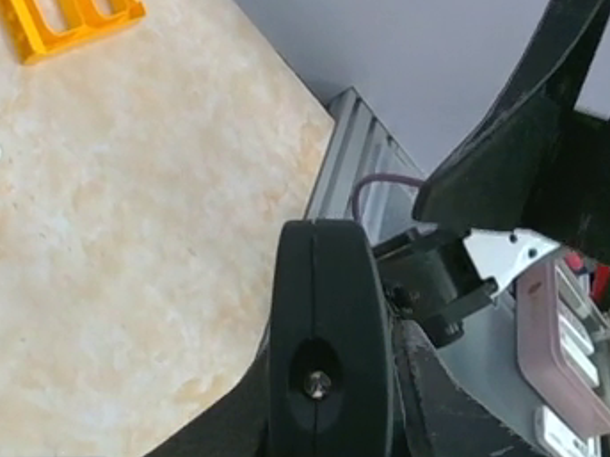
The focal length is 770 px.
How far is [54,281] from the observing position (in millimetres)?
470

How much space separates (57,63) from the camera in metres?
0.539

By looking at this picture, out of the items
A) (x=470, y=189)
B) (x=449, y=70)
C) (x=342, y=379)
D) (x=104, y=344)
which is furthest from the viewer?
(x=449, y=70)

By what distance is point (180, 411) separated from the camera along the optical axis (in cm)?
50.6

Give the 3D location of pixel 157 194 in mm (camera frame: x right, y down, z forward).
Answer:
(-106, -24, 567)

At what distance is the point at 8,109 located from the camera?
0.492 m

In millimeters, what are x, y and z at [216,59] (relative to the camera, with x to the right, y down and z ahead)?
(-77, -149, 688)

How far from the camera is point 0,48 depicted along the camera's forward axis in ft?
1.657

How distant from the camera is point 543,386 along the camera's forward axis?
3.021 feet

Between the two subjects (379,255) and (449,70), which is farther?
(449,70)

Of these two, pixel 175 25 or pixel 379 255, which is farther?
pixel 175 25

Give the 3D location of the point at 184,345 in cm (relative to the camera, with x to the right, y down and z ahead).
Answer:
(-8.2, 8.0, 53.0)

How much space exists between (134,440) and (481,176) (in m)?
0.310

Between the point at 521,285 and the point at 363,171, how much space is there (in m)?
0.316

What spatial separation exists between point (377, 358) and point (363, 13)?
74.8 centimetres

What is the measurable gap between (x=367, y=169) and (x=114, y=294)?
38.5cm

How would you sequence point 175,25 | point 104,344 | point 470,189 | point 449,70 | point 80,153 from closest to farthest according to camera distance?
point 470,189 → point 104,344 → point 80,153 → point 175,25 → point 449,70

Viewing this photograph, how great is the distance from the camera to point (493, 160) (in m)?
0.248

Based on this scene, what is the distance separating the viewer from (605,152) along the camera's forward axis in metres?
0.268

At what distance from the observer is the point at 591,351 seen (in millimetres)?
1039

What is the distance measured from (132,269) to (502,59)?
46.9 cm

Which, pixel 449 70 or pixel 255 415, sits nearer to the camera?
pixel 255 415

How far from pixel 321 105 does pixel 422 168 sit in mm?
176
